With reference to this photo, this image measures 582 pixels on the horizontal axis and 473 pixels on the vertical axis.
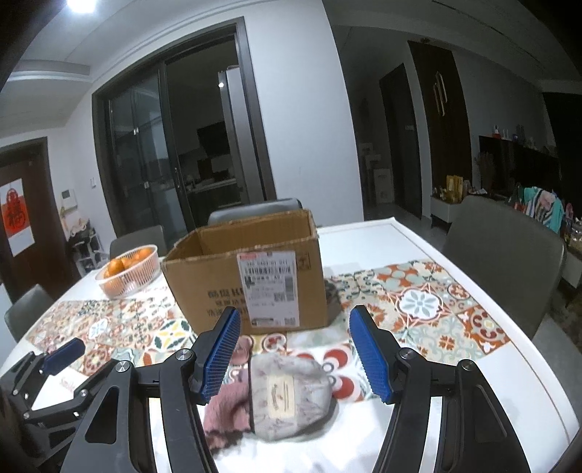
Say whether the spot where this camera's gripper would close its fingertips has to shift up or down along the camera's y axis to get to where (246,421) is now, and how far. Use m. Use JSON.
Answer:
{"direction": "down", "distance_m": 0.141}

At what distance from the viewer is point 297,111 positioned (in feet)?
4.154

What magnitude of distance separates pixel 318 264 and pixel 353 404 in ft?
0.589

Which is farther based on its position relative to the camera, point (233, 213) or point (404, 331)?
point (233, 213)

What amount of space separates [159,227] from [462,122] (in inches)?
121.23

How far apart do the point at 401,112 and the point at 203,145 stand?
122.29 inches

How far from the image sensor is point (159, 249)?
810mm

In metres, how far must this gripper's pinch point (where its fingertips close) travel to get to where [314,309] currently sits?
0.194

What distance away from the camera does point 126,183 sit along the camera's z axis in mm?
1551

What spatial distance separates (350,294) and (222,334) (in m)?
0.340

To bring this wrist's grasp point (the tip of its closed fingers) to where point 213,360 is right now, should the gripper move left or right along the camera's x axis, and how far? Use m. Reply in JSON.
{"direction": "left", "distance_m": 0.033}

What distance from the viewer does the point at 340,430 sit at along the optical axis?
179mm

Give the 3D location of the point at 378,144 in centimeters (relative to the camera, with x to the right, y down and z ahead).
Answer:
(136.8, -172.1, 315.8)

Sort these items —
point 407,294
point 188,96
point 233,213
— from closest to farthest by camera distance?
point 407,294 < point 233,213 < point 188,96

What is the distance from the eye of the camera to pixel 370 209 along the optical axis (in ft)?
10.788

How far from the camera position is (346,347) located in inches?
11.40

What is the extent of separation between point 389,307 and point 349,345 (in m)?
0.105

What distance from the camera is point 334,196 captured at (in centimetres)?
150.0

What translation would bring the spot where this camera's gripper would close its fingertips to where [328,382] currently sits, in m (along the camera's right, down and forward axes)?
(0.034, 0.096, 0.069)

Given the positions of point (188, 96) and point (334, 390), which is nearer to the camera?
point (334, 390)

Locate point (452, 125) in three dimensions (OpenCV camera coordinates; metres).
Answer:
(1.823, -1.442, 1.796)

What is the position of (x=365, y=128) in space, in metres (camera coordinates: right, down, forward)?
(1.159, -1.978, 3.122)

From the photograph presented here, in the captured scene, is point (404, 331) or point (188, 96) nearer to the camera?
point (404, 331)

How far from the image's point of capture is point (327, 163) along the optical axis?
4.618 ft

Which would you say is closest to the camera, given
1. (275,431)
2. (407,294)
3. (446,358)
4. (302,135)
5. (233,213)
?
(275,431)

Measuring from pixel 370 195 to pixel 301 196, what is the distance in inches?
88.93

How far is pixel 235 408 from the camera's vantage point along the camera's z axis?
0.628 ft
